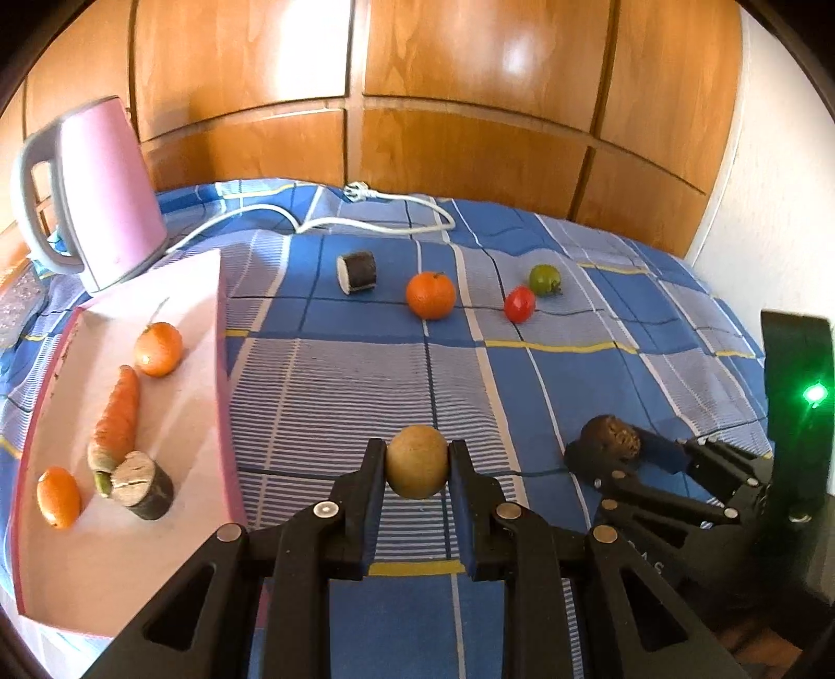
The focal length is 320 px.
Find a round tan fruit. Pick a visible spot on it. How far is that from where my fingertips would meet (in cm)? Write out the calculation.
Where the fingertips would meet: pixel (413, 447), depth ≈ 13.1 cm
Round tan fruit: pixel (416, 453), depth ≈ 10.5 cm
Forward = object depth − fingertip depth = 10.5 − 13.1 = -2.6 cm
Right of the fingertips ≈ 0.1 cm
Down from the fingertips ≈ -0.5 cm
Total distance = √(forward² + right² + down²) = √((-2.6)² + 0.1² + (-0.5)²) = 2.6 cm
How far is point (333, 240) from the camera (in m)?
0.288
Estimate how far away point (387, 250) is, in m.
0.293
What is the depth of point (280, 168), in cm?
38.4
